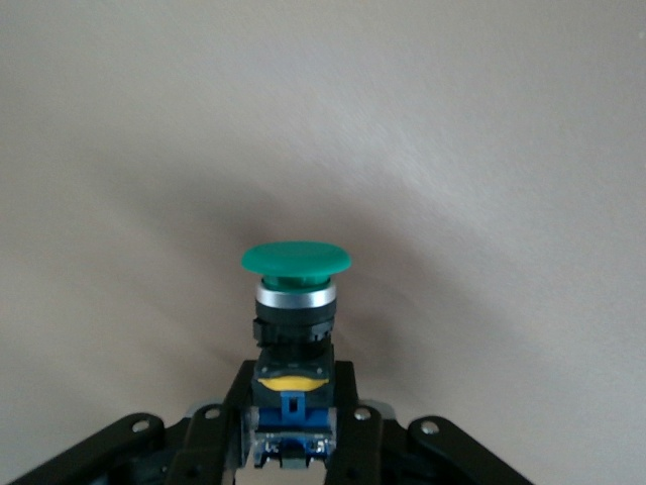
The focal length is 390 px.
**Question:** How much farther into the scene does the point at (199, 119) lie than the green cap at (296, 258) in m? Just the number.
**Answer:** 0.04

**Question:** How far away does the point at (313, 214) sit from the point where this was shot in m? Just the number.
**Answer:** 0.18

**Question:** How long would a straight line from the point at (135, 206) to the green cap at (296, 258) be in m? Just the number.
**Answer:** 0.09

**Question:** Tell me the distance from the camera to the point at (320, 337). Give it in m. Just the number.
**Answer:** 0.14

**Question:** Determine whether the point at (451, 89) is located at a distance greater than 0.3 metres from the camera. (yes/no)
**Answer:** No

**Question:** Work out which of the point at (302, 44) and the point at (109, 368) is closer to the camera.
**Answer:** point at (302, 44)

